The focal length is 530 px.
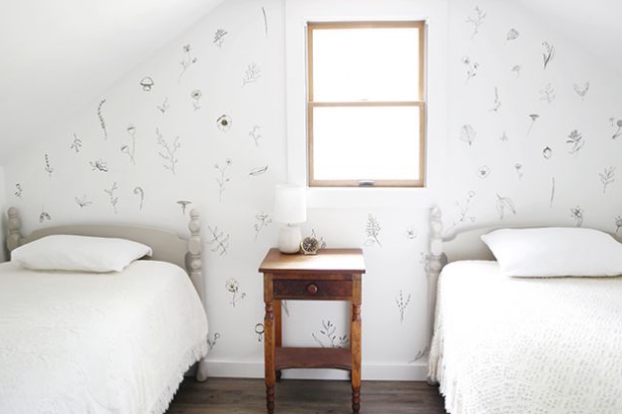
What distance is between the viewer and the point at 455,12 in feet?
9.33

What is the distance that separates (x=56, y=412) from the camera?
1.56 m

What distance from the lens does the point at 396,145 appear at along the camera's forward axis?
304cm

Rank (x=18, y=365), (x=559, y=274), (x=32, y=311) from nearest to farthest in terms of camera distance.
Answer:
1. (x=18, y=365)
2. (x=32, y=311)
3. (x=559, y=274)

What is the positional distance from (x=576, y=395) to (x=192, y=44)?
97.0 inches

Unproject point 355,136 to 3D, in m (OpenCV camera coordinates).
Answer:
(0.26, -0.41, 3.05)

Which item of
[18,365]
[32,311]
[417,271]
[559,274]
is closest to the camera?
[18,365]

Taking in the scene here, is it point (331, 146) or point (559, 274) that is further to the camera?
point (331, 146)

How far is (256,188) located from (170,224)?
1.82ft

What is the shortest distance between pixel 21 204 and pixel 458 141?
2580 millimetres

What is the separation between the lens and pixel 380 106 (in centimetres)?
298

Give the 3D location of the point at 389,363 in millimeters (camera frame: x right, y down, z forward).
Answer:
(457, 908, 3087)

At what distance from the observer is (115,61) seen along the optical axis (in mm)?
2744

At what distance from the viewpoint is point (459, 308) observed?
237 centimetres

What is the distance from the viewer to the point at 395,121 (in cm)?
302

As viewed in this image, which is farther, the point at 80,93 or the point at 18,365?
the point at 80,93

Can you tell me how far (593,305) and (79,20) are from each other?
244 cm

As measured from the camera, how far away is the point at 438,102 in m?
2.88

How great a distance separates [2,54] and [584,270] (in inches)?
108

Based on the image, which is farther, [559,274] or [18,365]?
[559,274]

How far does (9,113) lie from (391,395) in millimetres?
2452

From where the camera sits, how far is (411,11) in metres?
2.84

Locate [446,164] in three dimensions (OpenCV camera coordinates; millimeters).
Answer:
(754, -237, 2926)
